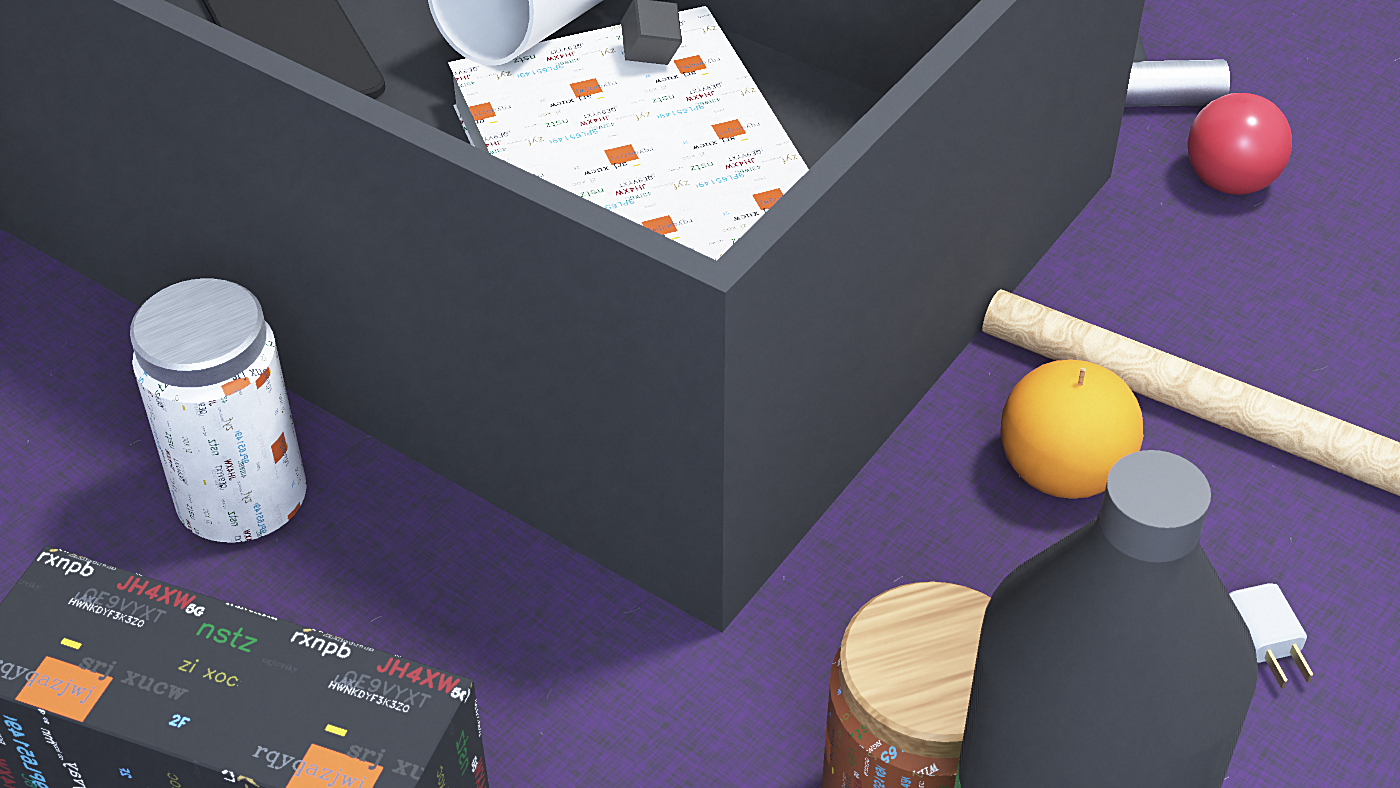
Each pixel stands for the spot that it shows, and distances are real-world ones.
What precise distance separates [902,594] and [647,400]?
0.14m

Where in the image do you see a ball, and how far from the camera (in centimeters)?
(1239, 143), 110.1 centimeters

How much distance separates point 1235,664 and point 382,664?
272mm

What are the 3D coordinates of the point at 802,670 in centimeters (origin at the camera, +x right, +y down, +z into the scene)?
(4.7, 12.8, 91.3)

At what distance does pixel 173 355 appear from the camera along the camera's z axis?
87.9 cm

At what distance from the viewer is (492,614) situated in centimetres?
93.6

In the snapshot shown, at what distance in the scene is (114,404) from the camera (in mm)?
1030

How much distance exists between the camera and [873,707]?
75.0 centimetres

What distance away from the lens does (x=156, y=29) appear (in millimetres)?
895

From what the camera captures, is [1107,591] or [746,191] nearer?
[1107,591]

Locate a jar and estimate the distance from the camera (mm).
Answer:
(218, 409), 893 mm

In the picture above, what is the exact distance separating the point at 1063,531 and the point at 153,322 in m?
0.44

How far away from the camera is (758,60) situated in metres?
1.23

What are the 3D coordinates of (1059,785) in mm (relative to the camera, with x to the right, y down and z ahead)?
(113, 123, 625)

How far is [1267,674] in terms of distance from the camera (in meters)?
0.91

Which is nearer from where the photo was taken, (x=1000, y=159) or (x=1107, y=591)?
(x=1107, y=591)

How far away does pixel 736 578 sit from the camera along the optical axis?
0.91 meters

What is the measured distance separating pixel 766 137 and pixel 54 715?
599 millimetres

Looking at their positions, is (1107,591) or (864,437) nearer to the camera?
(1107,591)
